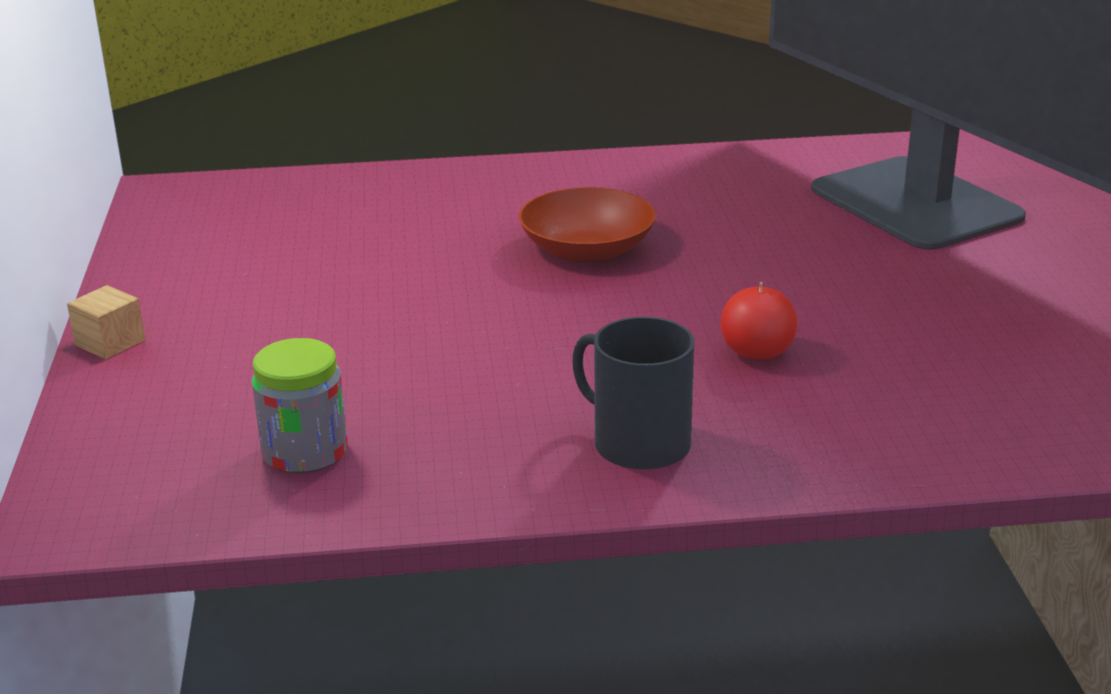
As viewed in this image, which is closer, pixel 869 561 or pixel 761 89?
pixel 869 561

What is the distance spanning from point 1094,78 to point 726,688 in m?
0.989

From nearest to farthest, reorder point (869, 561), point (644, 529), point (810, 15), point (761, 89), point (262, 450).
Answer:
point (644, 529)
point (262, 450)
point (810, 15)
point (869, 561)
point (761, 89)

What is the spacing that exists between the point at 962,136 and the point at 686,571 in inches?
30.77

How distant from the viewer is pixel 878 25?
178.1cm

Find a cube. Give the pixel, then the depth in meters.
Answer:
(106, 322), 1.500 meters

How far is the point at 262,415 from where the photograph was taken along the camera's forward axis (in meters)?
1.309

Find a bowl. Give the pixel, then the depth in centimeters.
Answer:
(587, 222), 176.1 centimeters

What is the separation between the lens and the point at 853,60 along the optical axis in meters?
1.837

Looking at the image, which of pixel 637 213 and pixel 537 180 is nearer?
pixel 637 213

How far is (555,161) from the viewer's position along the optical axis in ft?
6.394

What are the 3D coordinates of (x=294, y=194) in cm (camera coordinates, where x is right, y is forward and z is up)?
(-32.4, 187.0, 18.9)

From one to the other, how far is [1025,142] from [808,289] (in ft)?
0.932

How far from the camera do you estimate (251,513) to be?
4.200 feet

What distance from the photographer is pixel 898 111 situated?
403.5 cm

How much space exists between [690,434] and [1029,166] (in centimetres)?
80.3

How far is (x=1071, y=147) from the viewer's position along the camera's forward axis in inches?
61.92

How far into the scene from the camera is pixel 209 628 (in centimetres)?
222.2

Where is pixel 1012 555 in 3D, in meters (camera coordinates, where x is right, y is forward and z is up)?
(0.699, 2.300, -0.319)
